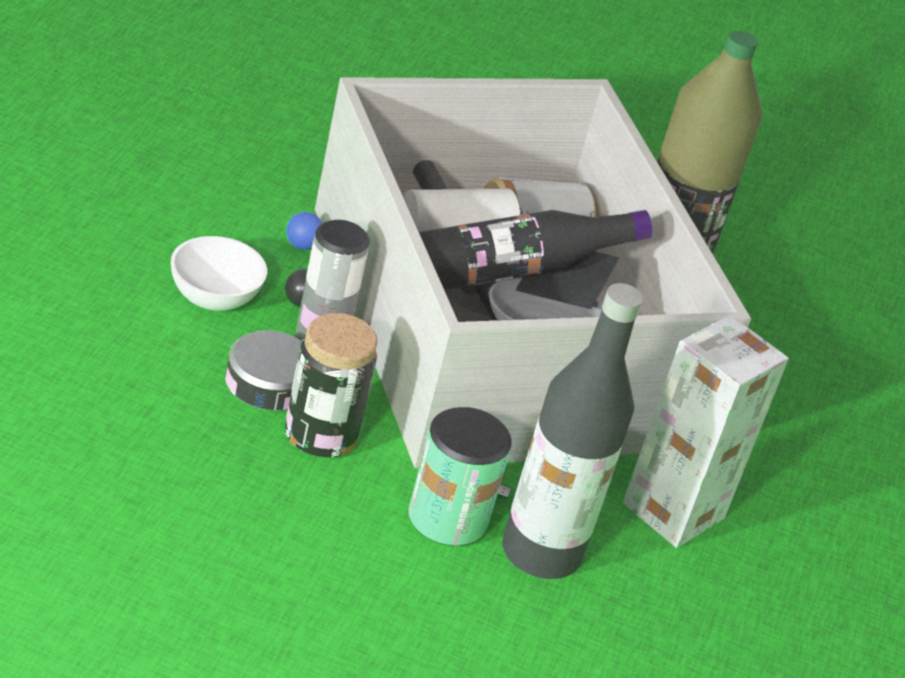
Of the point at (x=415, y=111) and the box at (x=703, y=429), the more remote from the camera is the point at (x=415, y=111).
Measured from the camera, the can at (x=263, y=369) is 6 ft away.
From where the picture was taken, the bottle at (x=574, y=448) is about 6 ft away.
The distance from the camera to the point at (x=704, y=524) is 6 ft.
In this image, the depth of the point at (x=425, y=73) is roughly 8 ft.
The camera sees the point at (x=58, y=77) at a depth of 7 ft.
